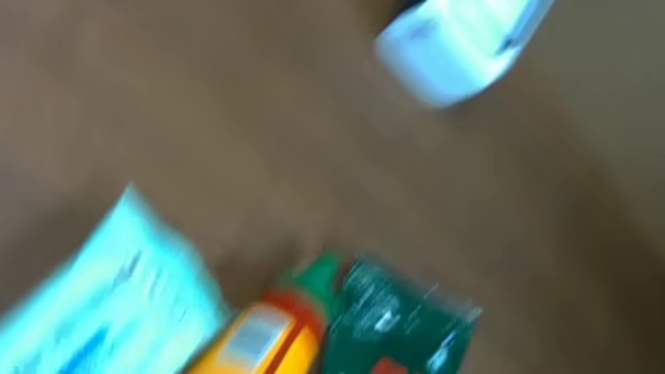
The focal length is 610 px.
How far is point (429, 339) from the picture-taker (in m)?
0.426

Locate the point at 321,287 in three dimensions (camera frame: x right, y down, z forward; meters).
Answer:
(-0.006, 0.058, 0.352)

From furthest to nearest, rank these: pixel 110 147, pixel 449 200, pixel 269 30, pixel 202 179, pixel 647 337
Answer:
pixel 647 337 > pixel 449 200 > pixel 269 30 > pixel 202 179 > pixel 110 147

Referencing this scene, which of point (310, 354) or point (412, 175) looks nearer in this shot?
point (310, 354)

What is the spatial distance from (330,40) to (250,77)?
80 mm

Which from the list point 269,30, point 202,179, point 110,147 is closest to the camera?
point 110,147

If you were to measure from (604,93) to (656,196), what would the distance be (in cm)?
18.4

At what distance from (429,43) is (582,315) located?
36.4 centimetres

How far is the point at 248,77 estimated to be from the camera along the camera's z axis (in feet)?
1.232

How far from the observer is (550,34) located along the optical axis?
1.918 feet

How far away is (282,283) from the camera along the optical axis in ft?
1.104

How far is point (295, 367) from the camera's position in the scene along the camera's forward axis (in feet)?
1.006

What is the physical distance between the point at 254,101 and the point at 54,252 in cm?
14.4

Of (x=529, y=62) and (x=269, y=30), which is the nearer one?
(x=269, y=30)

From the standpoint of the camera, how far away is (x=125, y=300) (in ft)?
0.901

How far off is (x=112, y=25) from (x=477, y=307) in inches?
13.71

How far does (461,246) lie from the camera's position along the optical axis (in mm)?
496

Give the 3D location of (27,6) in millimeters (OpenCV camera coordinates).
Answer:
(-142, -84, 295)

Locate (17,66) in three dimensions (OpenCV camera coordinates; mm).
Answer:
(-142, -55, 288)

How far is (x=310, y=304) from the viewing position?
0.332 m

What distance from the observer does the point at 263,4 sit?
39.2 cm

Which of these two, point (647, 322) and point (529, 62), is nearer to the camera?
point (529, 62)

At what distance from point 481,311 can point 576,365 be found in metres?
0.180
